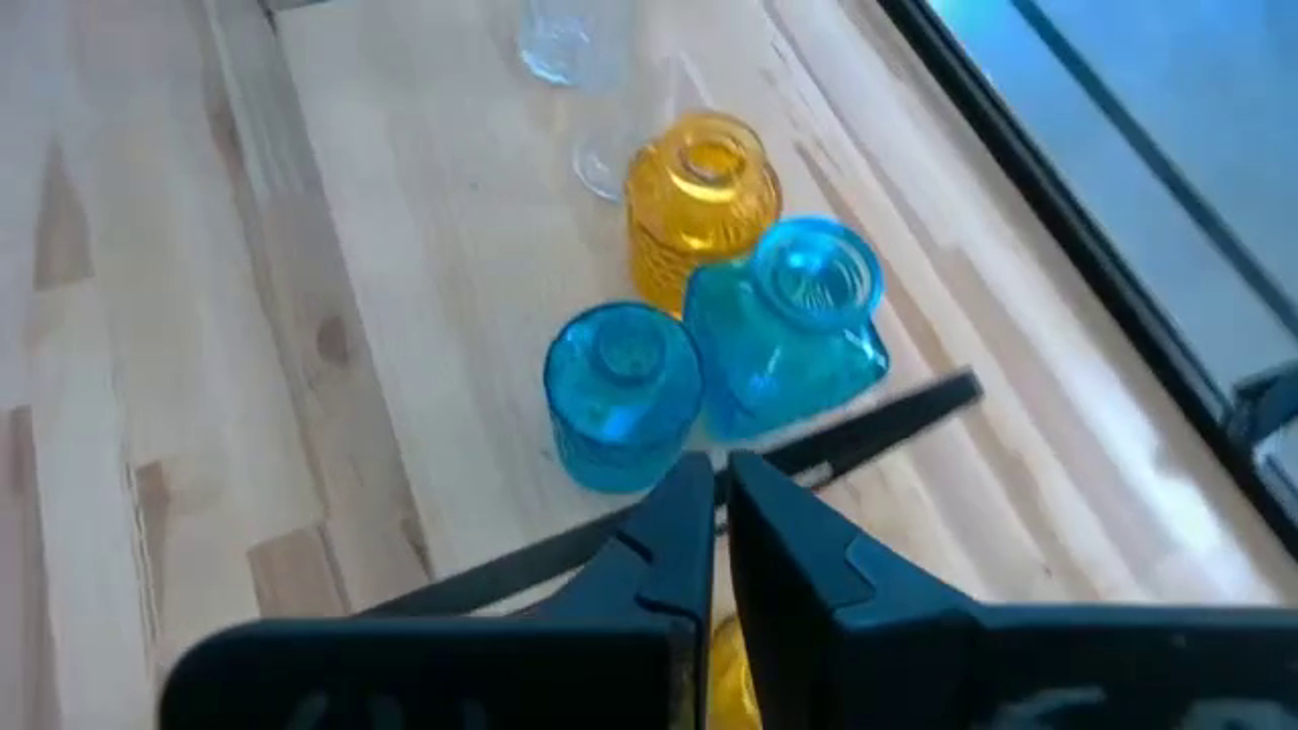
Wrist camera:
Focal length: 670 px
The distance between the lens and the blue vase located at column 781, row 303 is 23 cm.
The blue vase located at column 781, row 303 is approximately 7 cm in width.
